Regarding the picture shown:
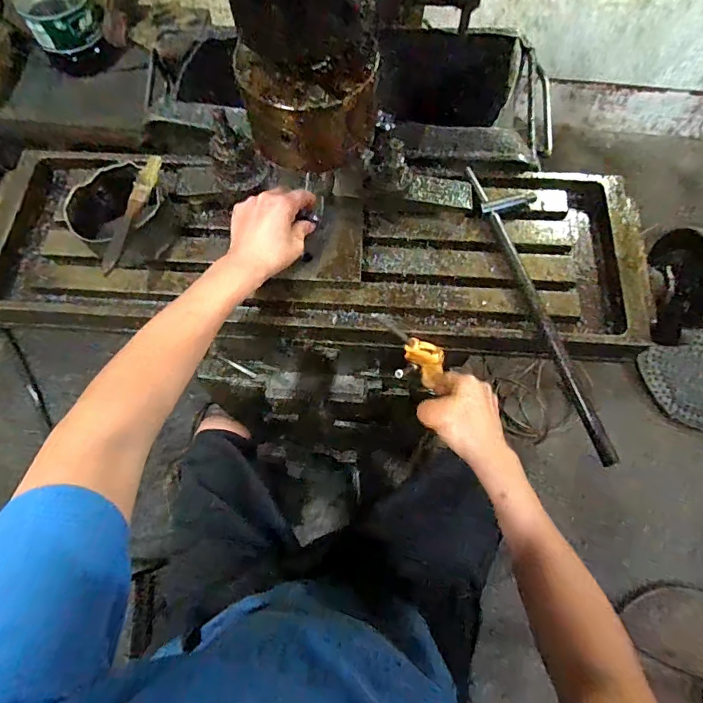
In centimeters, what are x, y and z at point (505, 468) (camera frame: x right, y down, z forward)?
(15.2, 11.5, 44.7)

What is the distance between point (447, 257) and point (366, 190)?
125mm

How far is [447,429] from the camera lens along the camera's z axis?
0.46 metres

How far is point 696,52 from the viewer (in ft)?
4.75

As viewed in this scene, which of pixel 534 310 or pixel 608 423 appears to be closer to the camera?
pixel 534 310

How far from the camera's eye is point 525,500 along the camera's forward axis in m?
0.43

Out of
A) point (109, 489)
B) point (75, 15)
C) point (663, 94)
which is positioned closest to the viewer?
point (109, 489)

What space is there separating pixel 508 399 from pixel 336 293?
1.02m

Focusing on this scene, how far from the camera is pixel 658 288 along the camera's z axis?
0.61 meters

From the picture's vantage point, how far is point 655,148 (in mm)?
1760

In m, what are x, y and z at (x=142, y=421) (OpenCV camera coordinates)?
(-0.157, 0.053, 0.341)

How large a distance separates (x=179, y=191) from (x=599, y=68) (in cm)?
161.2

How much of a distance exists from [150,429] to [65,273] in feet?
1.21

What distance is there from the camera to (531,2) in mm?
1352

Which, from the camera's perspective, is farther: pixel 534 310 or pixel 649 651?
pixel 649 651

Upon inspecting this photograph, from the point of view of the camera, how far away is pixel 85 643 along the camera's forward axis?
9.18 inches

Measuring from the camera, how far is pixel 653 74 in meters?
1.53

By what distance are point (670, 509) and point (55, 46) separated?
2.08 m

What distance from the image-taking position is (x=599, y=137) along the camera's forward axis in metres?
1.74

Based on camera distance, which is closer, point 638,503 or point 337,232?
point 337,232

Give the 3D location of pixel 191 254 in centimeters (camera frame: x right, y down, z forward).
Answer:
(-19.7, -11.9, 56.0)

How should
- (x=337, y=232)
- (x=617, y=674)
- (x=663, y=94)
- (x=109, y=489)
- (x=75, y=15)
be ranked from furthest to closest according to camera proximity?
1. (x=663, y=94)
2. (x=75, y=15)
3. (x=337, y=232)
4. (x=617, y=674)
5. (x=109, y=489)

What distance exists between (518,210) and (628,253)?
0.14m
